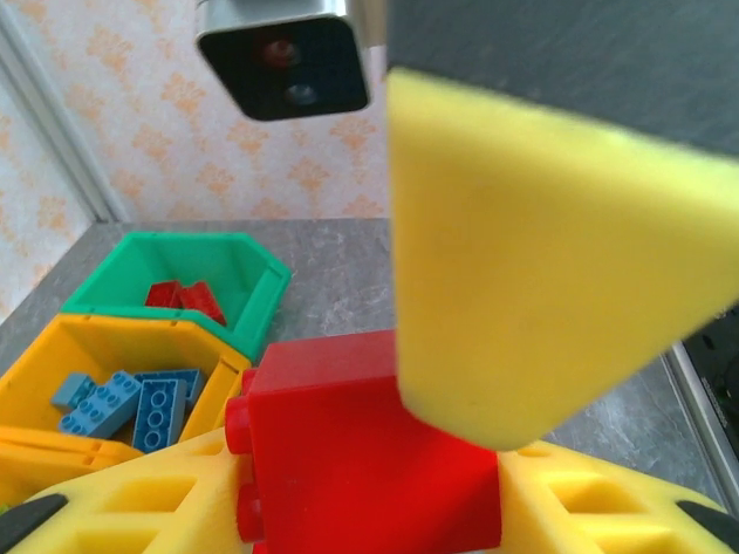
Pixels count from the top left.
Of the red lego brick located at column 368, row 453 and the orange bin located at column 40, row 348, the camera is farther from the orange bin.
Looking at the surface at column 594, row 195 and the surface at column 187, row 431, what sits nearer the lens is the surface at column 594, row 195.
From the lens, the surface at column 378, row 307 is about 48.9 cm away.
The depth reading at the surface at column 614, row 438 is 36.0 cm.
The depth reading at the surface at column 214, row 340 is 39.7 cm.
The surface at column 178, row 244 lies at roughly 48.8 cm from the camera.
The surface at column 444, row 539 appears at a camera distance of 7.7 cm.
